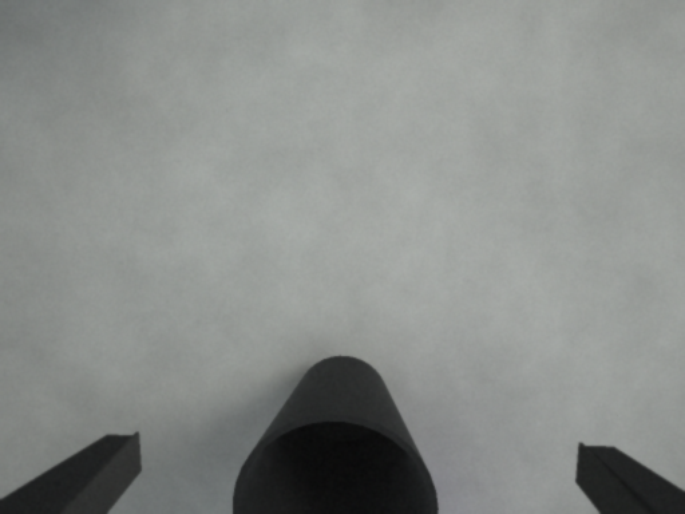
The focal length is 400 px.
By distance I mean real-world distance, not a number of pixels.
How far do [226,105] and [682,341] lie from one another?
1.066 ft

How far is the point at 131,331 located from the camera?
26.9 centimetres

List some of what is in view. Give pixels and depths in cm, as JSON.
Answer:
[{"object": "cup", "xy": [336, 451], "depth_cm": 25.9}]

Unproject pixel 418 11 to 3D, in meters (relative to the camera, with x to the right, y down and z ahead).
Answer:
(0.045, -0.146, 0.239)

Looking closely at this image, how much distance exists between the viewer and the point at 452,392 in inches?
10.49

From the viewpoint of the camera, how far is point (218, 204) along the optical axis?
0.842 ft

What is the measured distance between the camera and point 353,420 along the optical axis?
165 millimetres

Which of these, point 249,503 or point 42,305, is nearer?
point 249,503

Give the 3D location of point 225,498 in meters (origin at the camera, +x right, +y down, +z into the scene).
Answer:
(-0.082, 0.169, 0.281)

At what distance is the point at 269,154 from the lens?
9.91 inches

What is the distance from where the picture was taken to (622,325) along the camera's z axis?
25.8cm

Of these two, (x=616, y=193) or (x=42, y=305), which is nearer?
(x=616, y=193)

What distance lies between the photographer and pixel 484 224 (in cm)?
25.3

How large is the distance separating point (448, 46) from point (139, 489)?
357 mm

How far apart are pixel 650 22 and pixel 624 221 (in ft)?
0.381

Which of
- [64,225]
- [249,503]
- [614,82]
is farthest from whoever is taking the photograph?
[64,225]

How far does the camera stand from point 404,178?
25.1cm

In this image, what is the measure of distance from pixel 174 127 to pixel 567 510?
36.2 centimetres
